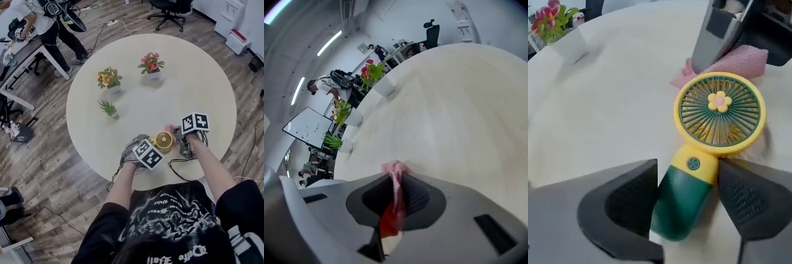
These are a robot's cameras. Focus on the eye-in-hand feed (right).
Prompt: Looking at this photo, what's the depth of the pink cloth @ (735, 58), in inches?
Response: Roughly 3.9 in from the viewpoint.

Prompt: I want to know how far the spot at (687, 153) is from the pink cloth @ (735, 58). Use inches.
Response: Straight line: 3.8 in.

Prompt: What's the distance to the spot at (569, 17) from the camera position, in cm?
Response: Approximately 22.0 cm.

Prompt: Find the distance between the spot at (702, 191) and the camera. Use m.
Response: The depth is 0.092 m.

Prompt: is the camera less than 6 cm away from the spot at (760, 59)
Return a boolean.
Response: false

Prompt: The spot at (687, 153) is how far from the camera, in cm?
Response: Roughly 10.0 cm from the viewpoint.

